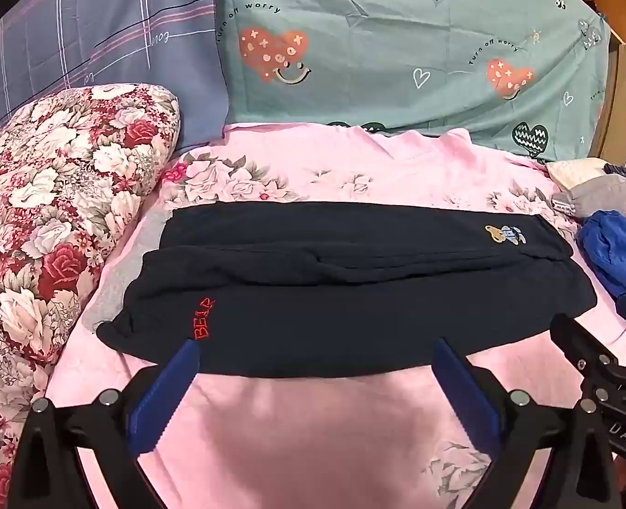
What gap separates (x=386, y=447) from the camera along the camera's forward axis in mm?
186

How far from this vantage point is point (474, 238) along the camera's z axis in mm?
381

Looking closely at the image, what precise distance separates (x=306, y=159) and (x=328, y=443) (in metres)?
0.46

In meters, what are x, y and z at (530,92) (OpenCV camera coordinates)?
(0.597, -0.449, 0.511)

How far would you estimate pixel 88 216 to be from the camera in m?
0.29

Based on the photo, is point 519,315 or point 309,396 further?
point 519,315

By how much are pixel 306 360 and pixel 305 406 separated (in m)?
0.04

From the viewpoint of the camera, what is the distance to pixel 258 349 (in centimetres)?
25.0

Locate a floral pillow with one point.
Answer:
(37, 250)

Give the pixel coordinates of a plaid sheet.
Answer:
[83, 42]

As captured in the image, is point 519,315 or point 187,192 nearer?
point 519,315

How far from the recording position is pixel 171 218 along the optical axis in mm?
368

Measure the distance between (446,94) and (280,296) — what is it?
2.025 ft

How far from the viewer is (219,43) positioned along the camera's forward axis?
0.49 m

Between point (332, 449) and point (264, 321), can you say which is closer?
point (332, 449)

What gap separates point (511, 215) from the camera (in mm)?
438

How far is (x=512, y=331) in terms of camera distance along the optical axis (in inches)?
10.38

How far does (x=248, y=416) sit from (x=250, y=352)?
0.06m

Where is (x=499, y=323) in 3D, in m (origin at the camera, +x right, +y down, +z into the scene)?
(0.217, 0.079, 0.272)

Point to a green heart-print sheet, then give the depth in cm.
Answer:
[406,47], 49.0 cm
